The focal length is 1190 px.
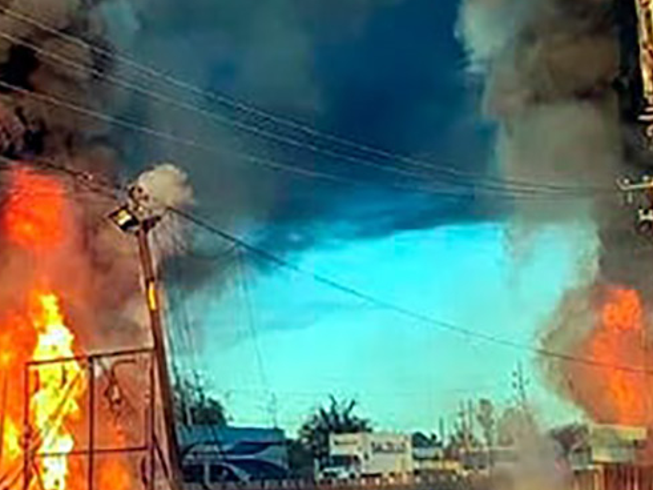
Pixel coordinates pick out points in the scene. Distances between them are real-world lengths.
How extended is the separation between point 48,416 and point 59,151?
8.06 meters

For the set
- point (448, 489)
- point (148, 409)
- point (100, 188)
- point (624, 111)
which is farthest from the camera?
point (448, 489)

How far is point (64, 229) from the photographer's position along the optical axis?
3480cm

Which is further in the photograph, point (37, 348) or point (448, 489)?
point (448, 489)

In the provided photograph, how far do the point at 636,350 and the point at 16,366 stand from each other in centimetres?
2345

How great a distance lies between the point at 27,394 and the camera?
27.6 metres

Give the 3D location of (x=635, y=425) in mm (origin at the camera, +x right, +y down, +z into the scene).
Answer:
(11771, 6873, 45923)

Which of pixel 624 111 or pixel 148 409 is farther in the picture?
pixel 624 111

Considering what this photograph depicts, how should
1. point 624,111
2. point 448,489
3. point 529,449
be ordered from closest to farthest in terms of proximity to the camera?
point 624,111, point 529,449, point 448,489

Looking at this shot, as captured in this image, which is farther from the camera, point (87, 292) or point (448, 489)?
point (448, 489)

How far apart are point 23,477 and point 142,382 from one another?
3.77 metres

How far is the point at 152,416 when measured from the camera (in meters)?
24.3

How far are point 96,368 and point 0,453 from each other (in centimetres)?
808

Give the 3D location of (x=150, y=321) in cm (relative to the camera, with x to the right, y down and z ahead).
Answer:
(-359, 156, 2430)

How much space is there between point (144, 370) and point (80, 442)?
4966 millimetres

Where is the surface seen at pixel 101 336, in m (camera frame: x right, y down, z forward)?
(-6.73, 2.72, 35.59)

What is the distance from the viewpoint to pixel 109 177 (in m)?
33.6

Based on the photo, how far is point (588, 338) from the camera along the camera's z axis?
45929mm

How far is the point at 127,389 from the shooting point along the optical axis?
2997cm

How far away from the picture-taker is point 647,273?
44082 mm

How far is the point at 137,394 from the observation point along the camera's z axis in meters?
30.0

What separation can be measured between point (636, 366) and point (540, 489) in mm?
9388

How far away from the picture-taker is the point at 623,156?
44.0 meters
